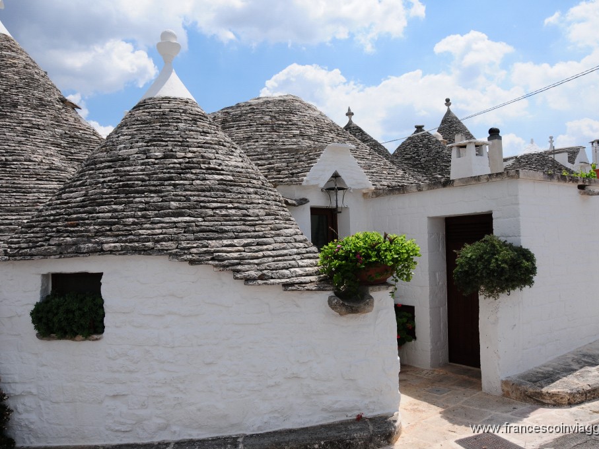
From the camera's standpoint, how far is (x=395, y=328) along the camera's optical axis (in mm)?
6006

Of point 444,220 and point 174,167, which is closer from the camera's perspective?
point 174,167

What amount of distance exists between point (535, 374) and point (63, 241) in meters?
6.75

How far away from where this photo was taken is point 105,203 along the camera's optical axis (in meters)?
6.03

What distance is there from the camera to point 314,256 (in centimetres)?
617

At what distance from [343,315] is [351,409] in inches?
47.0

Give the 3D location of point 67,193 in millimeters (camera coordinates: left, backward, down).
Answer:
(3276, -6490, -443)

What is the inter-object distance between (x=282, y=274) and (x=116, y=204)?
2.38 meters

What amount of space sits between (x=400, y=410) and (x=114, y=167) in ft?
17.3

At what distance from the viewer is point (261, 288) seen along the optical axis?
18.4ft

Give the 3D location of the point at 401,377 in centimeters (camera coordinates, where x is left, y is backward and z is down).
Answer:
(-173, -786, 259)

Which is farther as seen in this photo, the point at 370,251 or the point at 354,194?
the point at 354,194

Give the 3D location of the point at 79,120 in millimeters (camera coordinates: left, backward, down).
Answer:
(4994, -10461, -2363)

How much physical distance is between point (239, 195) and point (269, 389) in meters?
2.59

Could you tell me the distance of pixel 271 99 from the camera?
11612mm

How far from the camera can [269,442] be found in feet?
17.4

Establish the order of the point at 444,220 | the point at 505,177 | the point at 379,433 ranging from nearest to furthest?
the point at 379,433 → the point at 505,177 → the point at 444,220

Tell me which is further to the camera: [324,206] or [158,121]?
[324,206]

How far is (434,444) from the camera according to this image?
549 cm

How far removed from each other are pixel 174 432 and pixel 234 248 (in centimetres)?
229

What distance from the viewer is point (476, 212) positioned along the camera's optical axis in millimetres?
7213

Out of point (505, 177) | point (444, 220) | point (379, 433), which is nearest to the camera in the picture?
point (379, 433)

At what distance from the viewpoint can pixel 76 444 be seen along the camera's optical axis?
5604 millimetres
